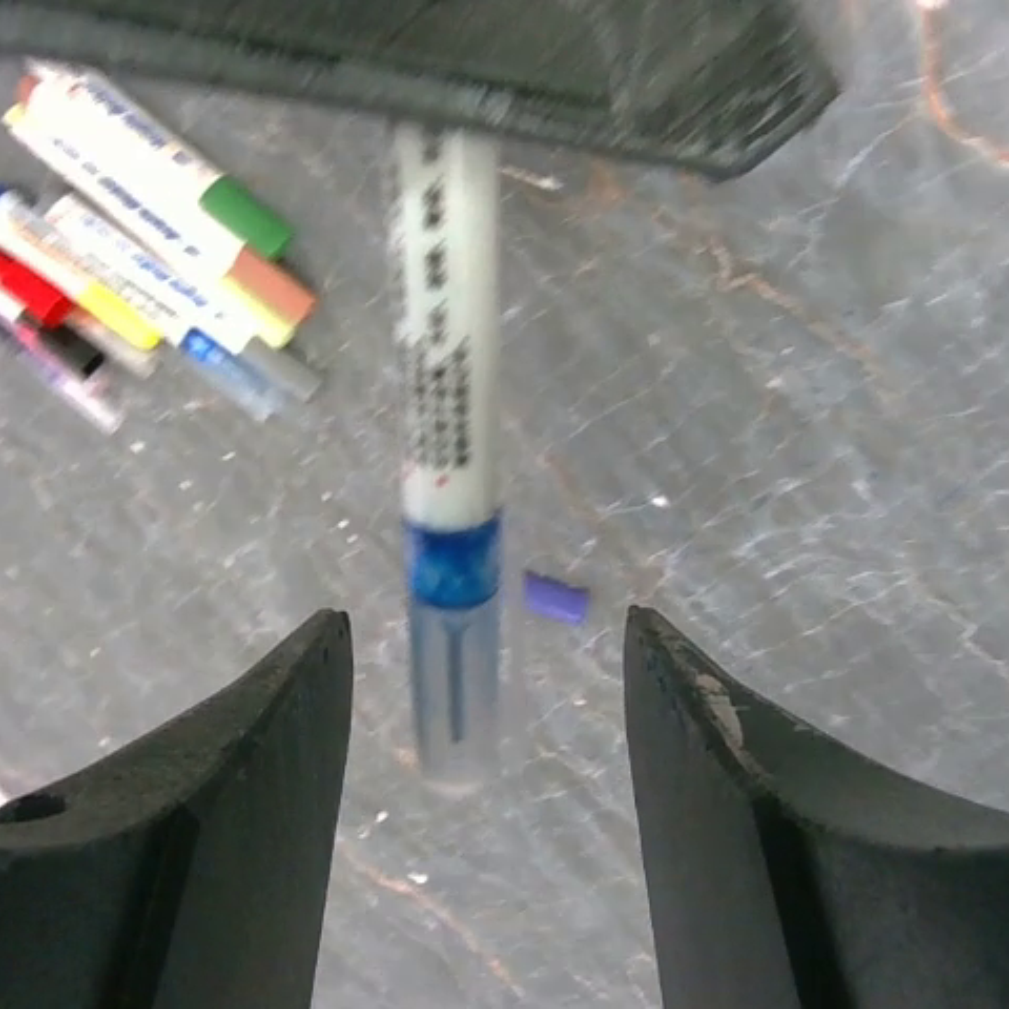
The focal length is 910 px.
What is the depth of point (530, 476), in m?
0.325
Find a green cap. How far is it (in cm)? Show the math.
Location: (238, 211)
Edge pixels: (210, 188), (285, 246)
Apparent size = √((285 − 210)² + (246 − 188)²) = 95 px
Physical size ≈ 3.1 cm
Depth = focal length × physical size / apparent size = 910 × 3.1 / 95 = 29.7 cm
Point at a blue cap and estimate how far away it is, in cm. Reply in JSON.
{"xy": [553, 600], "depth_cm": 34.4}
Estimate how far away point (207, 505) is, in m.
0.395
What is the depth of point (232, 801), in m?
0.079
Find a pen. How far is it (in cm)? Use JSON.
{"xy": [442, 215], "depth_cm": 8.6}
